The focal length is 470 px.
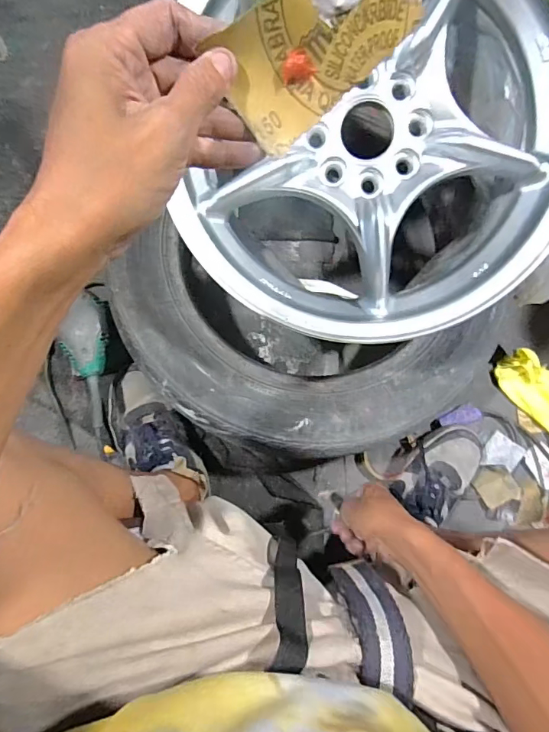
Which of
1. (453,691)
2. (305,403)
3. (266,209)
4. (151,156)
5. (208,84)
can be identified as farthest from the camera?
(266,209)

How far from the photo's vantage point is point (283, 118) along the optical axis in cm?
26.2

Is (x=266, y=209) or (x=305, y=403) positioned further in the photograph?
(x=266, y=209)

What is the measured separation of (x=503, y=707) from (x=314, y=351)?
19.36 inches

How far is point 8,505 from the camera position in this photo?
0.915 ft

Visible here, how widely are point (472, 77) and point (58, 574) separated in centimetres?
63.4

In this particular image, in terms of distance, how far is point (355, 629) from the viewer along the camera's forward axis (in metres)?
0.369

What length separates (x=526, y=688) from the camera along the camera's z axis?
1.094 ft

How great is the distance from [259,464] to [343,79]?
57.1 centimetres

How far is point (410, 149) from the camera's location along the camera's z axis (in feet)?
1.495

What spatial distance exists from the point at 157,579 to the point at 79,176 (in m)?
0.295

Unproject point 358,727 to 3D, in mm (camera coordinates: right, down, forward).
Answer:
(52, 222, 287)

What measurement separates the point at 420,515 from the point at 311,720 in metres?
0.398

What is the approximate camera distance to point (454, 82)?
0.557 meters

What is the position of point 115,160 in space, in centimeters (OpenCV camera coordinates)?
(-6.7, -8.7, 19.6)

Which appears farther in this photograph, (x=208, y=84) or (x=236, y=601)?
(x=236, y=601)

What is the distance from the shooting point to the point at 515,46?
453mm

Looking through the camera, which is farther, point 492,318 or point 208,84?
point 492,318

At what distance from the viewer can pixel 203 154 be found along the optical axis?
0.260 metres

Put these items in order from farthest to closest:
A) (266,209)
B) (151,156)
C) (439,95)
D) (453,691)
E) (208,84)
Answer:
(266,209) > (439,95) > (453,691) > (208,84) > (151,156)

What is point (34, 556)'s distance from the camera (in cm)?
29.1

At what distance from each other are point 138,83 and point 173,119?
3.1 cm

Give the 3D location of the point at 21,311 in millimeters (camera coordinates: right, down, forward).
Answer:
(-113, -25, 207)
